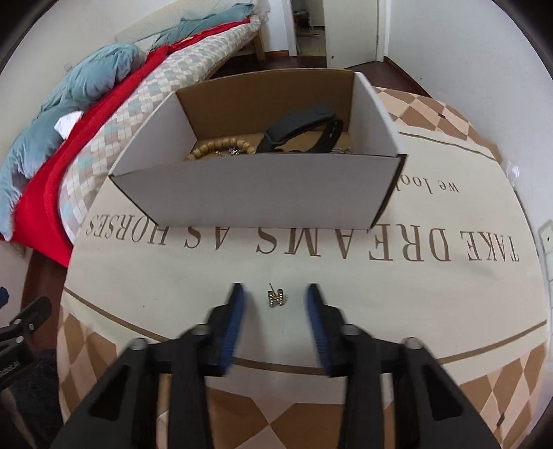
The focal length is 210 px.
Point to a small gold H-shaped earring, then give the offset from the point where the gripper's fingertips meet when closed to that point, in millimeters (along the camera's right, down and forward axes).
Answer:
(275, 298), offset (-1, 3, 0)

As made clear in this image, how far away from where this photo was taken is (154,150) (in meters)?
0.151

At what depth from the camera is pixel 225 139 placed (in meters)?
0.195

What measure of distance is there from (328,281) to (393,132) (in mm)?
97

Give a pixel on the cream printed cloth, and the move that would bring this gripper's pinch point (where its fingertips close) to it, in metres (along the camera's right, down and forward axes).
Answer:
[345, 283], offset (0.044, -0.005, 0.000)

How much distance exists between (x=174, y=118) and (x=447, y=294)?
0.279 metres

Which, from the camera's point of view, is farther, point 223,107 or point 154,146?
point 223,107

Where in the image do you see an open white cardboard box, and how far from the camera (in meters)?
(255, 193), 0.120 meters

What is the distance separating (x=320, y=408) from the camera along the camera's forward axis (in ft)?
0.307

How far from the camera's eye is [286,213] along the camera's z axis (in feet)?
0.446

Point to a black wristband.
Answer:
(304, 133)

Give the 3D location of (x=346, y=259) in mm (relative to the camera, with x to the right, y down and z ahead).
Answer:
(48, 17, 136)

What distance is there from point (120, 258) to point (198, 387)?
16.9cm

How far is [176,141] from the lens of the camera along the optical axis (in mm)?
179

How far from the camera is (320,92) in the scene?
0.160 meters

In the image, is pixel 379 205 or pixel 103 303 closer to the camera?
pixel 379 205

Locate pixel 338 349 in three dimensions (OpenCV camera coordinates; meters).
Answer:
(0.022, 0.041, 0.066)

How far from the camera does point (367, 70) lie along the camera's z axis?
124.2cm

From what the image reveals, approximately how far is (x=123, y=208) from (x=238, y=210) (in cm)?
15.2

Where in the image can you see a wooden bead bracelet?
(221, 146)

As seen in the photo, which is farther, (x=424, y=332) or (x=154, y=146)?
(x=154, y=146)

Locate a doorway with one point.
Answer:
(307, 27)

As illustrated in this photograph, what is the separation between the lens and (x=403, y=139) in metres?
0.185
